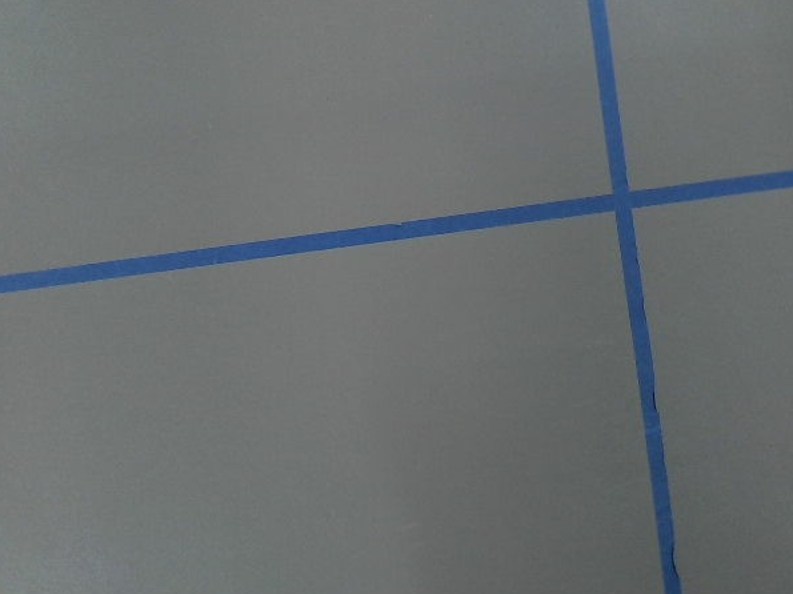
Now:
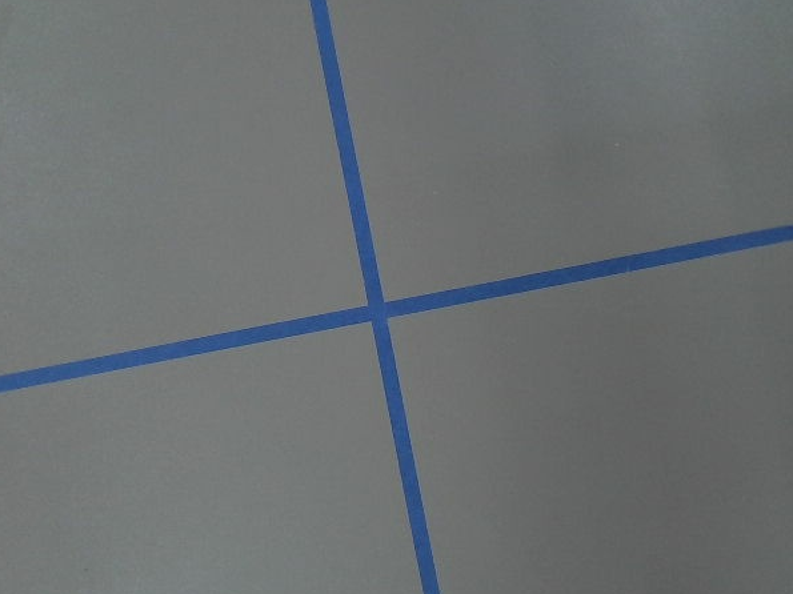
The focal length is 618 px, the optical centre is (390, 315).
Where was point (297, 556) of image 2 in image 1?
out of view
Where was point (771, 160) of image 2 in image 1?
[384, 152]
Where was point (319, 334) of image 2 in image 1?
out of view
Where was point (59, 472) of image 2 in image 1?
out of view
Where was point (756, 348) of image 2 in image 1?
[355, 354]
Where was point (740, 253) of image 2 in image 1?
[343, 251]
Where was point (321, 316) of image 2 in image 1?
out of view
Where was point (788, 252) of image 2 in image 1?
[396, 253]
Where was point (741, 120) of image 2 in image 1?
[354, 107]
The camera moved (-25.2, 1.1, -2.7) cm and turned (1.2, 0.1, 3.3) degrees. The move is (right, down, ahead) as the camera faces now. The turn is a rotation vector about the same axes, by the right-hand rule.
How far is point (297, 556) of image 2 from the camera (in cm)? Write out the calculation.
Same point in image 1: out of view, so can't triangulate
Depth by eye ~ 38.6 cm
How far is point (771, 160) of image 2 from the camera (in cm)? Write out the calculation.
Same point in image 1: (384, 152)
Lens distortion: small
Without the rotation = (384, 152) rotated by (-1.2, -0.1, -3.3) degrees = (374, 166)
Parallax in x = 374 - 771 = -397 px
Pixels from centre = 374 - 390 = -16 px
Depth = (focal length * move right - pixels from centre * move ahead) / parallax = (618 * (-25.2) - (-16) * (-2.7)) / (-397) = (-15573.6 - 43.2) / (-397) = -15616.8 / (-397) = 39.3 cm
